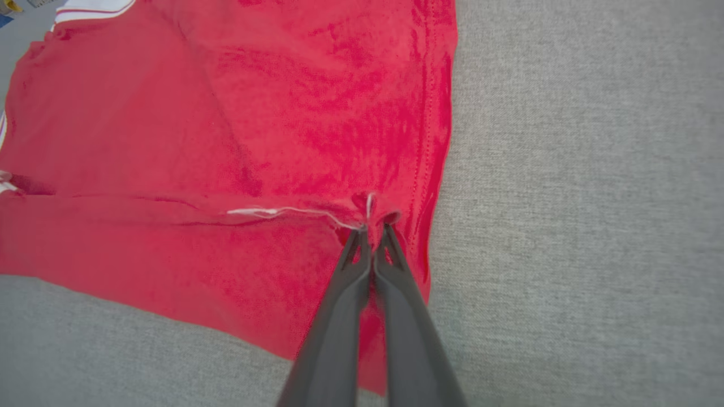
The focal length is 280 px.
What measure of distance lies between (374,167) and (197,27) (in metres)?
0.163

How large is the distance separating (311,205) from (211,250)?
0.063 metres

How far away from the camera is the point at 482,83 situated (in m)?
0.143

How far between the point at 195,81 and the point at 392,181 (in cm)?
15.1

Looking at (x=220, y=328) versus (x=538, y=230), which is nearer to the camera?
(x=538, y=230)

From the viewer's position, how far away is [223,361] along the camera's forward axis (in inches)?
5.56

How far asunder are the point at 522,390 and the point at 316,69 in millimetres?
186

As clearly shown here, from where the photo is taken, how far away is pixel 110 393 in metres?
0.153

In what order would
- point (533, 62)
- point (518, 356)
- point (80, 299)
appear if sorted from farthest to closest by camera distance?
point (80, 299) > point (533, 62) > point (518, 356)

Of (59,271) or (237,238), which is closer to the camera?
(237,238)

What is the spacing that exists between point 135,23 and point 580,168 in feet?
1.069

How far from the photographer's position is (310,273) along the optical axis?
138mm

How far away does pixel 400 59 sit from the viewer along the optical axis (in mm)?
151

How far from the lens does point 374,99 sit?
0.488 feet

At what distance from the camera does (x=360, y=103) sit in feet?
0.494

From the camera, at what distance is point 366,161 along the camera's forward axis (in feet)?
0.465

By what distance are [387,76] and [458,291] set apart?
0.377 feet

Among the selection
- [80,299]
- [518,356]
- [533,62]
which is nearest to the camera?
[518,356]

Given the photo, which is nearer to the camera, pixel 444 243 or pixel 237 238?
pixel 444 243

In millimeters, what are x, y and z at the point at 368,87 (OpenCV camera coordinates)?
(4, -62, 152)

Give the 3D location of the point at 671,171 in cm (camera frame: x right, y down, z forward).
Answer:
(13.6, -1.3, 11.5)

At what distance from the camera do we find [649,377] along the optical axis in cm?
10.1

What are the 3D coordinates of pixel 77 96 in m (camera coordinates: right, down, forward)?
(-0.226, -0.084, 0.212)
